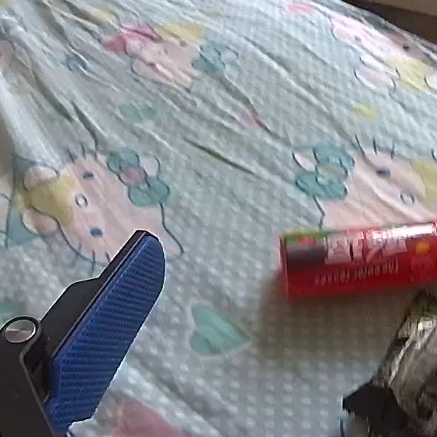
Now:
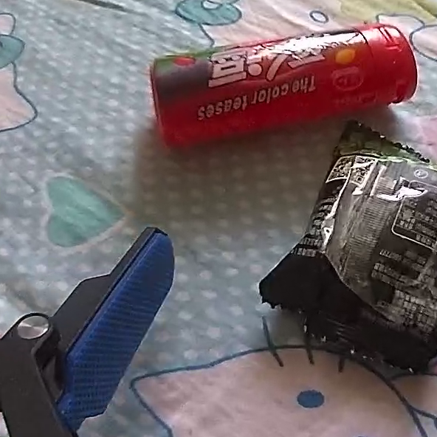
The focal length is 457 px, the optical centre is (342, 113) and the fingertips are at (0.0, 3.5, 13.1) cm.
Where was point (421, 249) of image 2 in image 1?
out of view
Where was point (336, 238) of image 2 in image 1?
[399, 376]
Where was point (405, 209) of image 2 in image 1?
out of view
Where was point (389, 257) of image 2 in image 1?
[432, 391]
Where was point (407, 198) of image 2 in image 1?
out of view
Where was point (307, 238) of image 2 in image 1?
[379, 373]
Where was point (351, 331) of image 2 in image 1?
[399, 435]
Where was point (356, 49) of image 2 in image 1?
[430, 243]
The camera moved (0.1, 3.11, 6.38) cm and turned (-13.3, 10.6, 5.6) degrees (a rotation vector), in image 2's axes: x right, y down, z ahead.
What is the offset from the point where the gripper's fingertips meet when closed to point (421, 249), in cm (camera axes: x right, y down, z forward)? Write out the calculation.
Same point in image 1: out of view, so can't triangulate
Estimated depth ≈ 12.3 cm
Right of the camera ≈ 2.2 cm
Down from the camera ≈ 3.8 cm
From the fingertips = (right, down, depth) − fingertips = (2.2, 3.8, 12.3) − (0.0, 3.5, 13.1) = (2.2, 0.3, -0.8) cm
Would the fingertips close on that exact spot? maybe
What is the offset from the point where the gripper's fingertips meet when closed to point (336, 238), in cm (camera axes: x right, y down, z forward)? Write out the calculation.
Same point in image 1: (399, 376)
Lens distortion: too large to triangulate
Estimated depth ≈ 12.0 cm
Right of the camera = (x − centre x) × depth ÷ focal length = (336 − 342) × 12.0 ÷ 457 = -0.2 cm
Down from the camera = (y − centre y) × depth ÷ focal length = (238 − 113) × 12.0 ÷ 457 = 3.3 cm
From the fingertips = (right, down, depth) − fingertips = (-0.2, 3.3, 12.0) − (0.0, 3.5, 13.1) = (-0.2, -0.2, -1.1) cm
Would the fingertips close on that exact spot? yes
